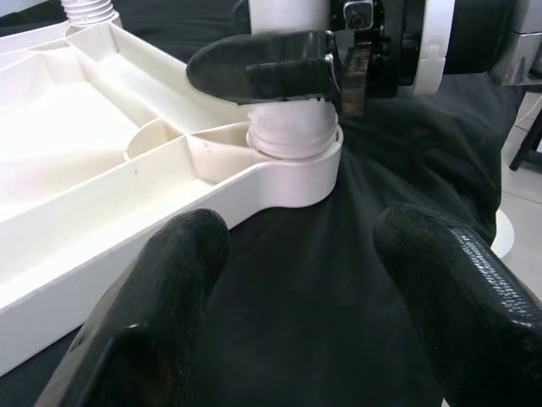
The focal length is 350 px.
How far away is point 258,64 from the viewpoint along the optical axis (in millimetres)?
133

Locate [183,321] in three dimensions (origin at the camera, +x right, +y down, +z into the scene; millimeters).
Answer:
(-18, 23, 66)

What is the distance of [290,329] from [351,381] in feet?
0.104

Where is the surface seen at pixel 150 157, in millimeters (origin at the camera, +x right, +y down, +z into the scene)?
(-69, -25, 191)

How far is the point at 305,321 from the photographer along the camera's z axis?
15.1 centimetres

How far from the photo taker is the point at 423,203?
0.199 meters

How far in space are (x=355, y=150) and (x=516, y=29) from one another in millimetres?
120

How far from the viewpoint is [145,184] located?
19.3 centimetres

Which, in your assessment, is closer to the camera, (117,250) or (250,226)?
(117,250)

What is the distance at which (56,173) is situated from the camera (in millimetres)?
203

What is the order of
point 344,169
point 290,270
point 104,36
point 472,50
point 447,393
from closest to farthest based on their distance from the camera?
point 447,393 < point 472,50 < point 290,270 < point 344,169 < point 104,36

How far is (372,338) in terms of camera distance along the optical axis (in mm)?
144

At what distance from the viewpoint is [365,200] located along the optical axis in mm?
202

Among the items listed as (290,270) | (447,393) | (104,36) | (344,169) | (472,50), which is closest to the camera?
(447,393)

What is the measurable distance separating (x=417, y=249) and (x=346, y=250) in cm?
10.0

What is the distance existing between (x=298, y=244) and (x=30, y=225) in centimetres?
13.3

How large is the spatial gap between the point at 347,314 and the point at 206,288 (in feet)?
0.293

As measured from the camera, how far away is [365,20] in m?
0.125

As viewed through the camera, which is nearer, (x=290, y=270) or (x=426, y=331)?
(x=426, y=331)

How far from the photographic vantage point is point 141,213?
0.637ft

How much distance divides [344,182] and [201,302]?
0.498 feet

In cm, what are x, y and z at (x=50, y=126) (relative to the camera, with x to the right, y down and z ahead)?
(-17.6, -5.9, 26.8)
